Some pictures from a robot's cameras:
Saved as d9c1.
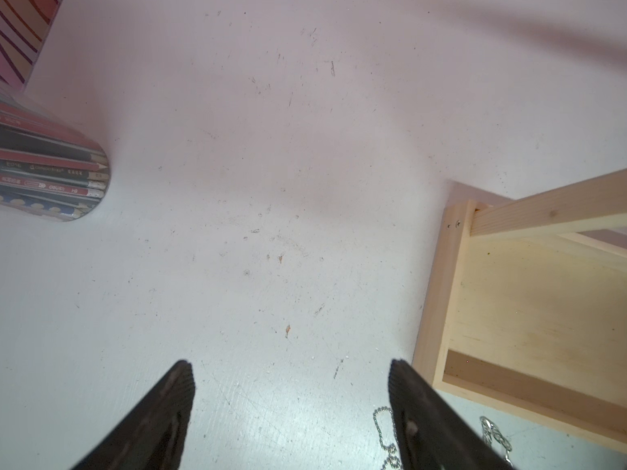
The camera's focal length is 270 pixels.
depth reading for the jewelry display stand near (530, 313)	25.7 cm.
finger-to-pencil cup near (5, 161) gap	22.5 cm.
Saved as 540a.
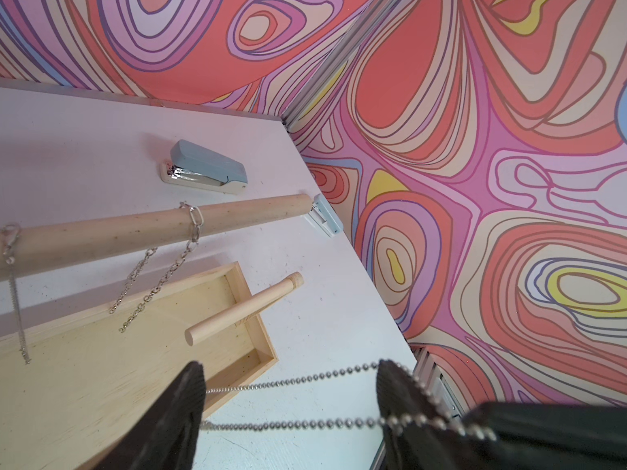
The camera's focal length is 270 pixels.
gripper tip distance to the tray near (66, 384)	29.5 cm.
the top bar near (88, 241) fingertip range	10.0 cm.
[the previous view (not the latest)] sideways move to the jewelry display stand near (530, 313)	Right by 22.9 cm.
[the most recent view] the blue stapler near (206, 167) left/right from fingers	Left by 13.7 cm.
